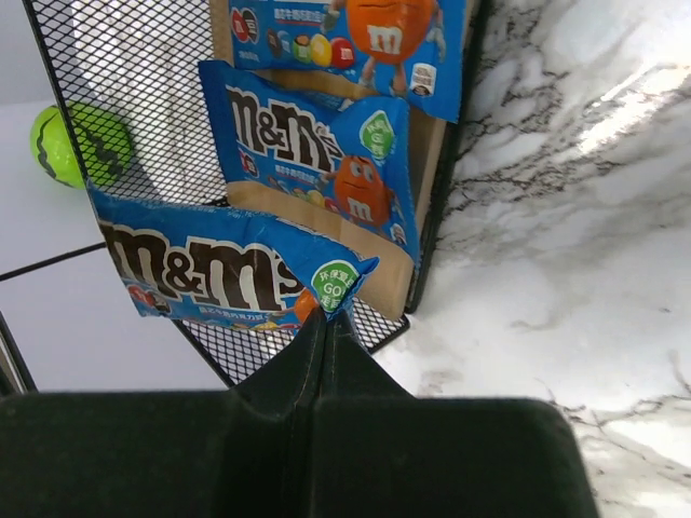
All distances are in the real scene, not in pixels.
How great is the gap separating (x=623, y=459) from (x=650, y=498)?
1.8 cm

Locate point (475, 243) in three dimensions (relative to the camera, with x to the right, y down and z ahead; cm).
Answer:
(5.4, -0.9, 18.0)

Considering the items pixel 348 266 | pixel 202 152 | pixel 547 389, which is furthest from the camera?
pixel 202 152

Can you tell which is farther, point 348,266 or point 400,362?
point 400,362

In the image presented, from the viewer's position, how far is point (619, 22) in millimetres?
117

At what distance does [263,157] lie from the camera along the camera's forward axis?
205mm

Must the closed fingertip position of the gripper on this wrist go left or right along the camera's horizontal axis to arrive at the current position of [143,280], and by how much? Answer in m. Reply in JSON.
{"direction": "left", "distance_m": 0.069}

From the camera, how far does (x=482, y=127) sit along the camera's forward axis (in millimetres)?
158

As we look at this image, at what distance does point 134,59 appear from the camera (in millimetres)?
348

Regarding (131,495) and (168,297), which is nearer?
(131,495)

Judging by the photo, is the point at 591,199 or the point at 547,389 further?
the point at 547,389

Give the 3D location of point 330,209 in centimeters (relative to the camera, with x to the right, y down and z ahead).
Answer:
(-0.8, -2.4, 19.1)

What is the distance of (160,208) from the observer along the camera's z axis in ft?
0.47

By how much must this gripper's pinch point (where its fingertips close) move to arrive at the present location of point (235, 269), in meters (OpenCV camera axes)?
(-0.032, -0.017, -0.006)

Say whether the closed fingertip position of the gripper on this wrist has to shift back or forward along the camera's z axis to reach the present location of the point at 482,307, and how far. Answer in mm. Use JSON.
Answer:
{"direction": "forward", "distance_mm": 43}

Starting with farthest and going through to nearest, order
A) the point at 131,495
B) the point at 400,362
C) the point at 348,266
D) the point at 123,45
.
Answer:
the point at 123,45
the point at 400,362
the point at 348,266
the point at 131,495

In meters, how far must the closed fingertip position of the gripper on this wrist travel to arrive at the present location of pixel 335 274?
0.02

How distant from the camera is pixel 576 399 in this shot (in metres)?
0.18

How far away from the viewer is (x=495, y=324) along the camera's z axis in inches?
7.50

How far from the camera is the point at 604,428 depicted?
0.17 metres

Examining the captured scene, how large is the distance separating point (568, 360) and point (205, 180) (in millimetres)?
288

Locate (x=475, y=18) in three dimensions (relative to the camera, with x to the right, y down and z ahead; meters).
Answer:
(0.043, -0.082, 0.140)

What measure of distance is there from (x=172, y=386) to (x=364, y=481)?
391 mm

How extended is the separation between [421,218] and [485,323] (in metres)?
0.06

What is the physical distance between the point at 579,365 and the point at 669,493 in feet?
0.19

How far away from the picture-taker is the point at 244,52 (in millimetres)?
191

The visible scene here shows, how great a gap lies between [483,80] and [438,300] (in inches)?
4.04
